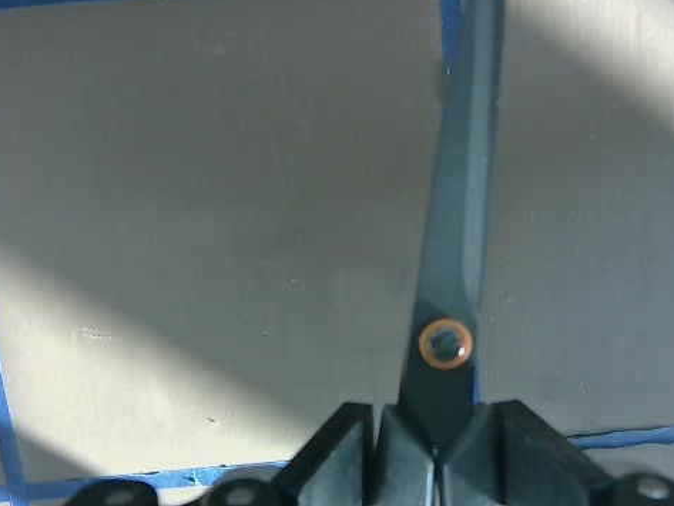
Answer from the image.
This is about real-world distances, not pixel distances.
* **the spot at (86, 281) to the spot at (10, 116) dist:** 8.2 centimeters
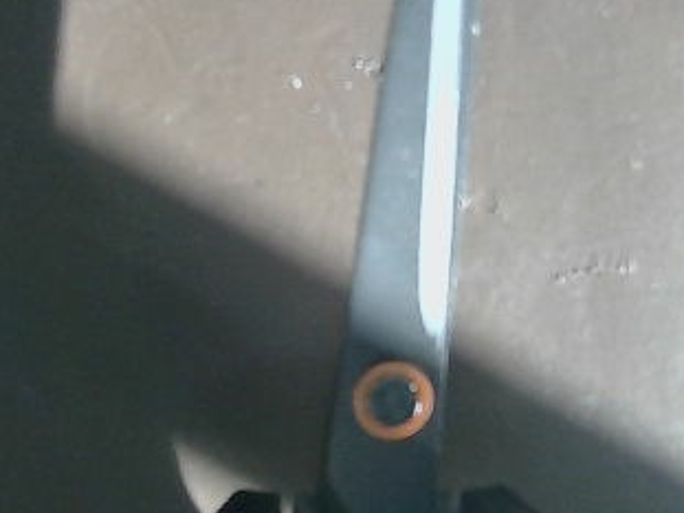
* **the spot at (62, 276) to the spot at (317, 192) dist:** 3.8 centimeters
